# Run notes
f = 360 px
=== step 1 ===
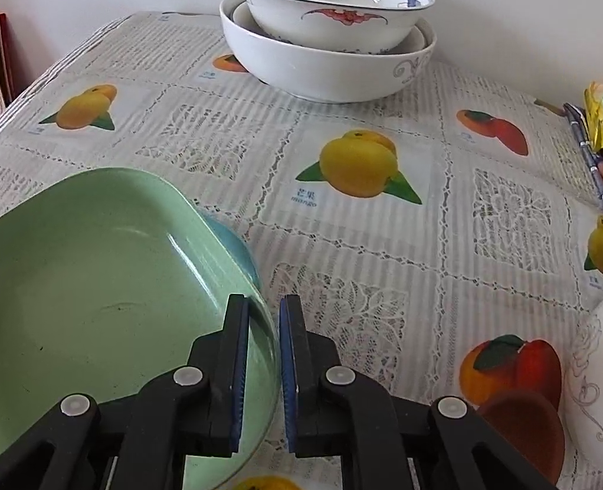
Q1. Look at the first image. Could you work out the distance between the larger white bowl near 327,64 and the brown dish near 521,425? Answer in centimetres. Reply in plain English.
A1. About 25.3 cm, straight-line.

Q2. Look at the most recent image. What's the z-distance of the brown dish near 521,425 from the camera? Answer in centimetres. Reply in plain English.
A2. 14.5 cm.

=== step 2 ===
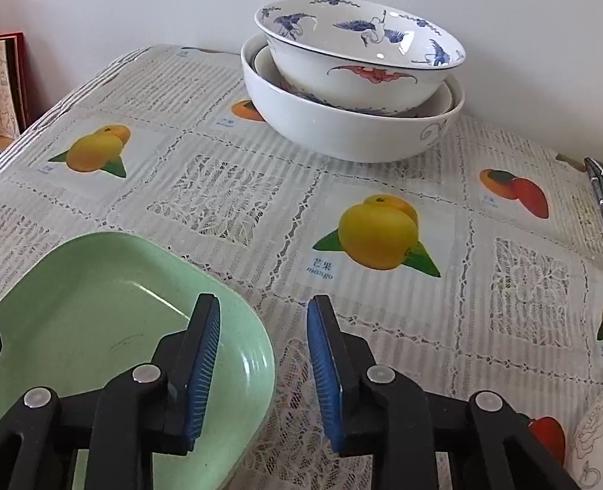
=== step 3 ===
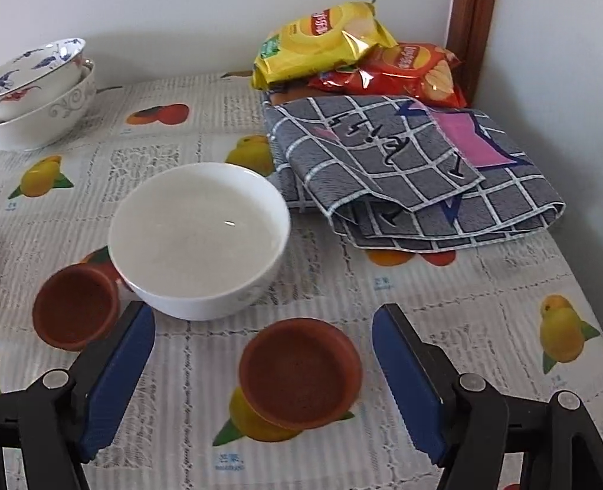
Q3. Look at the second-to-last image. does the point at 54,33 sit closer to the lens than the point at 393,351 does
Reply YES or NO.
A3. NO.

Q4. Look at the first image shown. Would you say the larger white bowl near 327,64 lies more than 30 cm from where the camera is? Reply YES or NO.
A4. NO.

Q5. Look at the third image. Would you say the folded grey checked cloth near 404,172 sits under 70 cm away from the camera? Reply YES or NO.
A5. YES.

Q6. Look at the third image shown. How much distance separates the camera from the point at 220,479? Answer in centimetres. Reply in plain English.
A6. About 18.2 cm from the camera.

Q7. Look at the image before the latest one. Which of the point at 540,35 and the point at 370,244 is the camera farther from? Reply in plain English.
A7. That's the point at 540,35.

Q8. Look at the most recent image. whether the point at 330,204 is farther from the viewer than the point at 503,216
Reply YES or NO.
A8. NO.

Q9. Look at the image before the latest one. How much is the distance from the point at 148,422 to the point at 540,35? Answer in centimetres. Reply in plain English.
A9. About 46.8 cm apart.

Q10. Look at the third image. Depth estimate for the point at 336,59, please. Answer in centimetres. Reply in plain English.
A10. The camera is 39.0 cm from the point at 336,59.

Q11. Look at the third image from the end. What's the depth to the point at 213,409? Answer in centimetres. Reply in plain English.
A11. Around 7.2 cm.

